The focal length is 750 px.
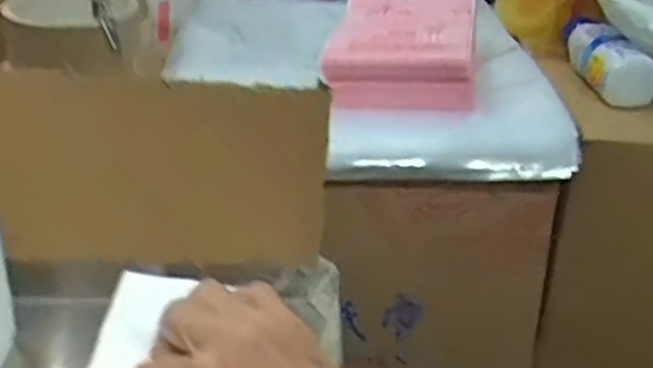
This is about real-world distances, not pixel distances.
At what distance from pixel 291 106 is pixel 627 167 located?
32.2 cm

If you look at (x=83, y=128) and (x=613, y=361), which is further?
(x=613, y=361)

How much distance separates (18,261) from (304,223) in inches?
7.46

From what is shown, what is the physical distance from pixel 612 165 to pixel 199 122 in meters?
0.352

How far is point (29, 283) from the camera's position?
50.7cm

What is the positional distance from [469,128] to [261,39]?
0.249 m

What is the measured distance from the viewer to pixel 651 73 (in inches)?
23.67

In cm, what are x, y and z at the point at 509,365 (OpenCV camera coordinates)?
(17.5, 17.2, 71.6)

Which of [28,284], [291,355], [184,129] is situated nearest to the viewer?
[291,355]

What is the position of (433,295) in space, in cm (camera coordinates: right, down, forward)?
(9.6, 9.9, 66.8)

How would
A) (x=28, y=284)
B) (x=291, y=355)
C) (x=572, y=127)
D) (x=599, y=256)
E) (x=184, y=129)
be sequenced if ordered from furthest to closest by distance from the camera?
(x=599, y=256) → (x=572, y=127) → (x=28, y=284) → (x=184, y=129) → (x=291, y=355)

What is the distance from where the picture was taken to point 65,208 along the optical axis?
489 mm

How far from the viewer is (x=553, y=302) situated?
71.9cm

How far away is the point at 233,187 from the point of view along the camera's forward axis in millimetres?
481

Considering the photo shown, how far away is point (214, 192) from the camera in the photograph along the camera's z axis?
0.482 m

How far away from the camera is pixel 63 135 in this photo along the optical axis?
47.0cm

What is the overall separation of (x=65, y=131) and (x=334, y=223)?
23.7 centimetres

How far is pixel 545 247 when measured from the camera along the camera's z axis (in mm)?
665

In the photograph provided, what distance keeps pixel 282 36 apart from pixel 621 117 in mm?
333

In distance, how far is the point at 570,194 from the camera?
0.635 metres

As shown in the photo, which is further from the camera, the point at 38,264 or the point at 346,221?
the point at 346,221

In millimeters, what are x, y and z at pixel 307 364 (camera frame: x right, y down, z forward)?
(-8, 81, 341)

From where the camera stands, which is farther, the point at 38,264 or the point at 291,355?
the point at 38,264
